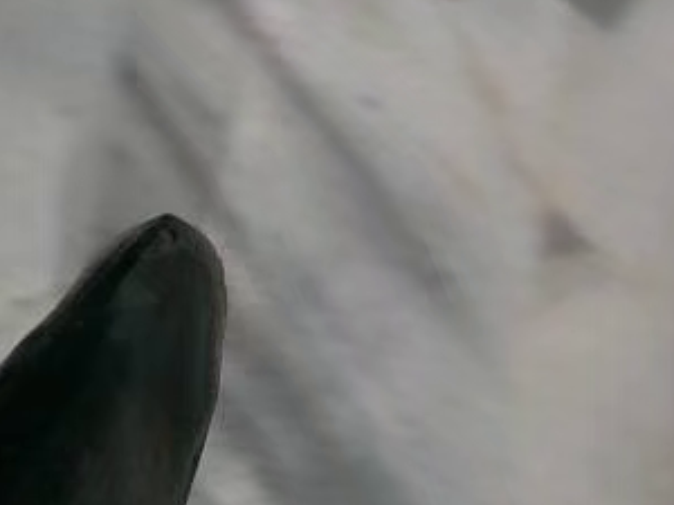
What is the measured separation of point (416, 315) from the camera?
681mm

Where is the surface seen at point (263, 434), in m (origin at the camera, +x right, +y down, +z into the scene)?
(-0.052, 0.132, 0.668)

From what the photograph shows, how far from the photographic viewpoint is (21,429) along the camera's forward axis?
0.07 m

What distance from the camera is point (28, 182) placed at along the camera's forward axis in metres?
0.64

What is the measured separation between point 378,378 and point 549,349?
0.14 metres

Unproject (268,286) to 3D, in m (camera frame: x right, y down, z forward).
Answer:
(-0.049, 0.025, 0.665)

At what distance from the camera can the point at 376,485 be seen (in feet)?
2.24

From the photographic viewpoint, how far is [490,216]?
2.257ft

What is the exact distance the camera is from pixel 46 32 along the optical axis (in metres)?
0.64

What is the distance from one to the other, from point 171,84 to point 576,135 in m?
0.31

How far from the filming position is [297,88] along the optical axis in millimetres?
662

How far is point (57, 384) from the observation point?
7.0cm

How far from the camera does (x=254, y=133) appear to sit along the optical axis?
660 millimetres

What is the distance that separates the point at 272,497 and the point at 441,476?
5.01 inches

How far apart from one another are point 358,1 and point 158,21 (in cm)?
14.2

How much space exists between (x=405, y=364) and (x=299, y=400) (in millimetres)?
82

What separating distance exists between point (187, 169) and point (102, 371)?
592mm

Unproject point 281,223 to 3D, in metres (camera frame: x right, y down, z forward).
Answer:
(-0.039, -0.021, 0.665)
